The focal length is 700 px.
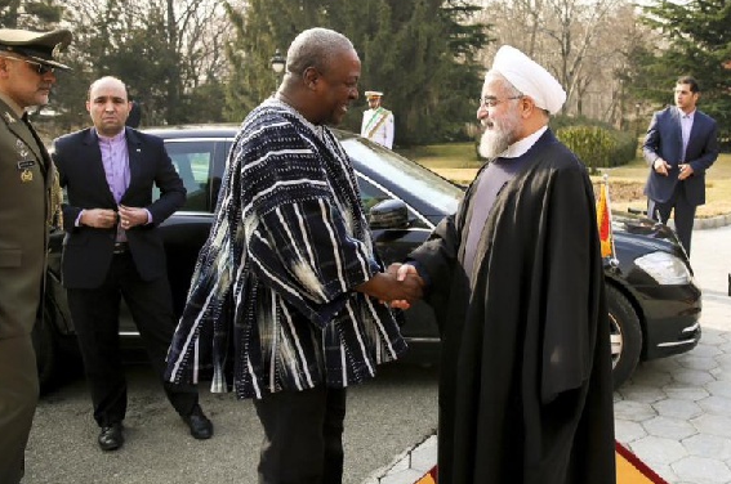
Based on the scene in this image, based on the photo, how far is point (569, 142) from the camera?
67.5ft

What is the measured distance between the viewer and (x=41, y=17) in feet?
87.7

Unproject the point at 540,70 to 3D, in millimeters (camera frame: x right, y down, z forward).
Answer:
(633, -621, 2532)

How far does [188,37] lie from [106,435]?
119ft

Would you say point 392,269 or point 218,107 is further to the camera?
point 218,107

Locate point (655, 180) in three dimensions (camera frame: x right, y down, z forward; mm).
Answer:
(2958, -625, 7158)

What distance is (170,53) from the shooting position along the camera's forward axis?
30.2 metres

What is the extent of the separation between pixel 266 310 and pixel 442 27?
91.9 ft

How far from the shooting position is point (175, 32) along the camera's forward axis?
33.7 metres

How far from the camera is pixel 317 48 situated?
2.26m

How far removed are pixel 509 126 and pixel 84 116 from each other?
2868cm

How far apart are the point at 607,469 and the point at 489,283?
0.80 metres

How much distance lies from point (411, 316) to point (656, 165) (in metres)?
3.87

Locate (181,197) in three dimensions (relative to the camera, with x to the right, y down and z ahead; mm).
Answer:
(-1048, -253, 4003)

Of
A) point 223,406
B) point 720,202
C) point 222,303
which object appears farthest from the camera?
point 720,202

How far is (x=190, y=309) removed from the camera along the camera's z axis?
2.47 metres

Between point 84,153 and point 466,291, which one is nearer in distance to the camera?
point 466,291

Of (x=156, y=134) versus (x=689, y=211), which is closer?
(x=156, y=134)

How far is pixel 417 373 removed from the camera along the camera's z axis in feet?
16.0

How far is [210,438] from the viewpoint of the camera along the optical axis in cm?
400

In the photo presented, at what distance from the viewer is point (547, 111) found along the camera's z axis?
2579 mm

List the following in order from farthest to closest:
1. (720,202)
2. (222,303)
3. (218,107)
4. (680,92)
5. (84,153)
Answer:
1. (218,107)
2. (720,202)
3. (680,92)
4. (84,153)
5. (222,303)

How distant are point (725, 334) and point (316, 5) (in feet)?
83.0
